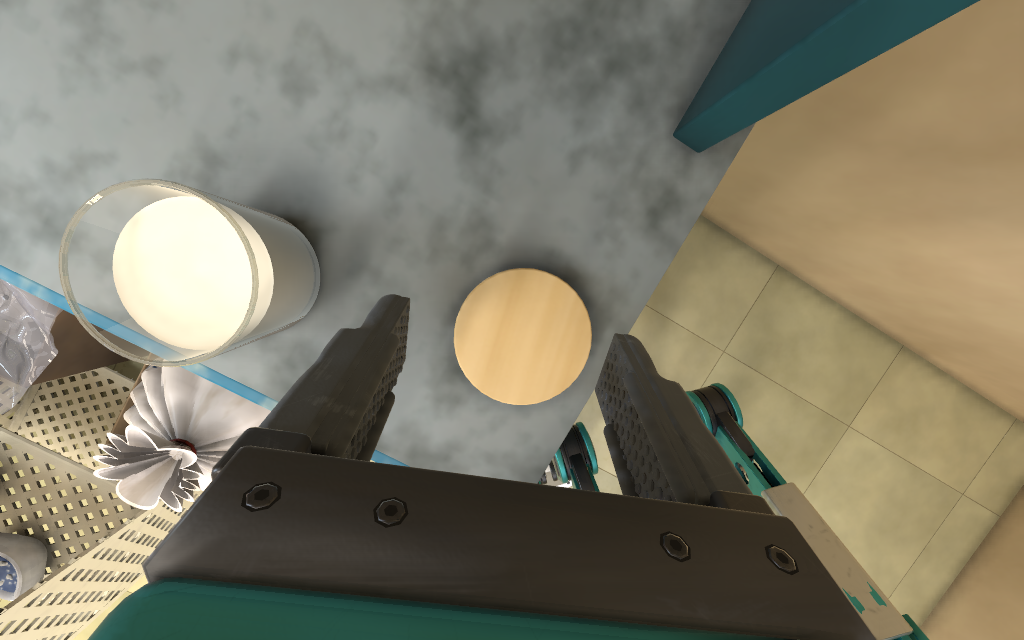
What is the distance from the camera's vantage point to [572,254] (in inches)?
9.04

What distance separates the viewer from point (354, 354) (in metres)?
0.104

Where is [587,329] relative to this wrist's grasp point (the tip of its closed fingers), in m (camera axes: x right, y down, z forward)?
(0.044, -0.005, 0.065)

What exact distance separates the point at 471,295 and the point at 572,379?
2.90 inches

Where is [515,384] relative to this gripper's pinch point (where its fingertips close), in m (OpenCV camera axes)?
(0.003, 0.026, 0.065)

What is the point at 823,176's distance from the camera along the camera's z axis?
58.1cm

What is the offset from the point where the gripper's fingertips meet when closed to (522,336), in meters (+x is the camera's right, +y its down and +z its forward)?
(0.007, -0.001, 0.062)

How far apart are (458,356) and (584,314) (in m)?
0.073

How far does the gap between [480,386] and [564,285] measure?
0.237 feet

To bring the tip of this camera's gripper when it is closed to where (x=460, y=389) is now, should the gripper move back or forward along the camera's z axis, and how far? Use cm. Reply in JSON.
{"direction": "forward", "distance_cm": 8.3}

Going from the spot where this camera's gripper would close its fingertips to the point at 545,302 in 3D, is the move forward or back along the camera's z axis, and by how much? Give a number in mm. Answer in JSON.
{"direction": "forward", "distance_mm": 60}

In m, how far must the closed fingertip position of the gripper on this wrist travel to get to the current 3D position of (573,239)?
0.102

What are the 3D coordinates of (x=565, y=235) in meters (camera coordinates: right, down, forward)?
(0.031, -0.049, 0.228)

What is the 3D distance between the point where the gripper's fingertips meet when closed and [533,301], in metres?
0.065

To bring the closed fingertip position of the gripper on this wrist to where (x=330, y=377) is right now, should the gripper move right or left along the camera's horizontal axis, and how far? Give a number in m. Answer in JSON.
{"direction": "left", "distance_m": 0.042}

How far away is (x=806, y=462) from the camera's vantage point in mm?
1040

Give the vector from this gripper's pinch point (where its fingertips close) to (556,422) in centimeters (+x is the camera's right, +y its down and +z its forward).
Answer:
(2.9, 5.3, 8.9)

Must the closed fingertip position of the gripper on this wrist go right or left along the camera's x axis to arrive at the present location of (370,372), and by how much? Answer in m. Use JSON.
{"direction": "left", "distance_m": 0.035}

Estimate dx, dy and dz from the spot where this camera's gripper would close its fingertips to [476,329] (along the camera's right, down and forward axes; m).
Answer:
(-0.018, -0.005, 0.059)

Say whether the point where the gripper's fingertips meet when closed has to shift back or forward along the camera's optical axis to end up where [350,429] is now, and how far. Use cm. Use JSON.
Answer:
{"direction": "back", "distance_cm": 7.0}
